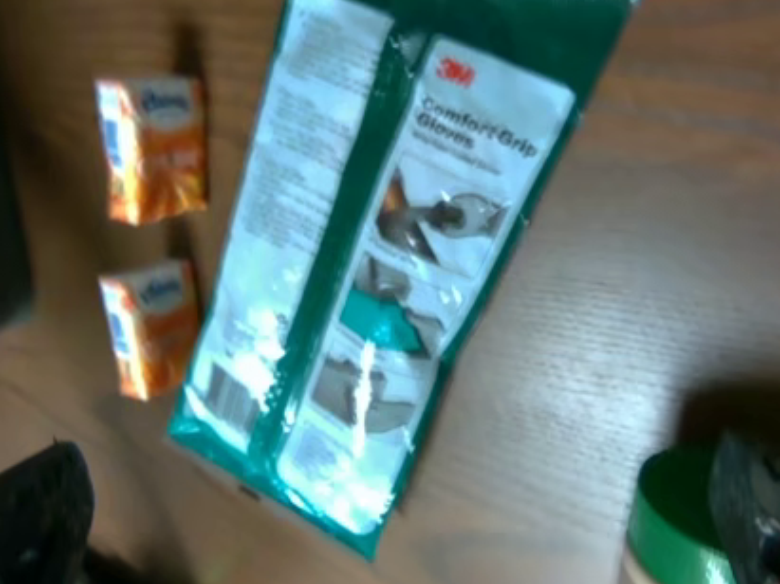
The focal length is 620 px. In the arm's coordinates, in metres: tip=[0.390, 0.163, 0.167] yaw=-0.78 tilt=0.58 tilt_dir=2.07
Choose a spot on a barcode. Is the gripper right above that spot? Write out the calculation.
Barcode: at (232, 402)
Spot straight below the gripper: (632, 252)
Offset right in the image ≈ -0.188 m
Offset up in the image ≈ -0.102 m
Image right, in the arm's axes = (cos(yaw), sin(yaw)) = (cos(-0.78), sin(-0.78)) = (0.711, -0.703)
Image up, in the arm's axes = (-sin(yaw), cos(yaw)) = (0.703, 0.711)
Move = offset right × image right + offset up × image up = -0.188 × (0.711, -0.703) + (-0.102) × (0.703, 0.711) = (-0.205, 0.060) m
Goal = tip + move = (0.390, 0.163) + (-0.205, 0.060) = (0.185, 0.223) m
Length of the move = √((-0.205)² + 0.060²) = 0.214 m
Lined up (within 0.02 m)? 0.214 ≥ 0.02, so no
